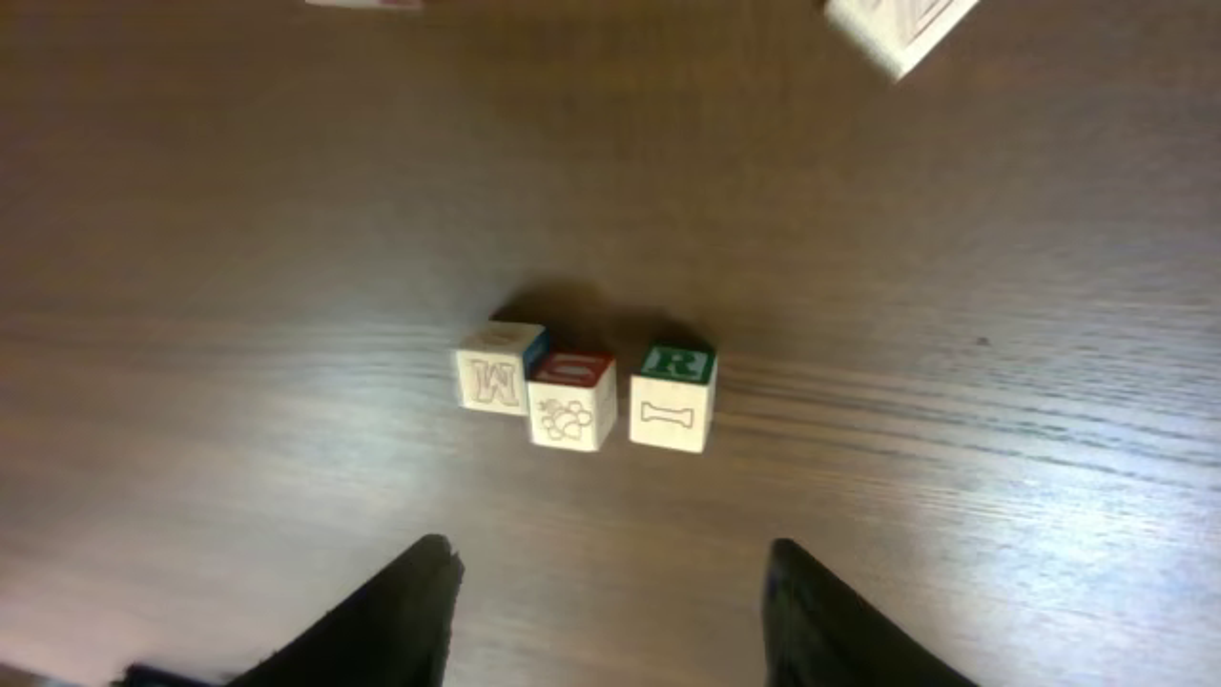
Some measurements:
- How far away from the viewer does the red-sided block sit?
(1) 25.8 centimeters (2) 16.2 centimeters (3) 10.2 centimeters (4) 41.1 centimeters
- 1
- In the real world, how wide is the cube @ (676, 378)?
(1) 3.0 centimeters (2) 0.3 centimeters (3) 1.4 centimeters (4) 0.7 centimeters
- 1
- Kindly provide the distance between the red-sided block @ (565, 369) and the cube @ (676, 378).
(1) 5.0 centimeters (2) 7.9 centimeters (3) 19.8 centimeters (4) 12.5 centimeters
- 1
- depth from camera for the cube @ (676, 378)
(1) 23.3 centimeters (2) 12.3 centimeters (3) 6.5 centimeters (4) 44.3 centimeters
- 1
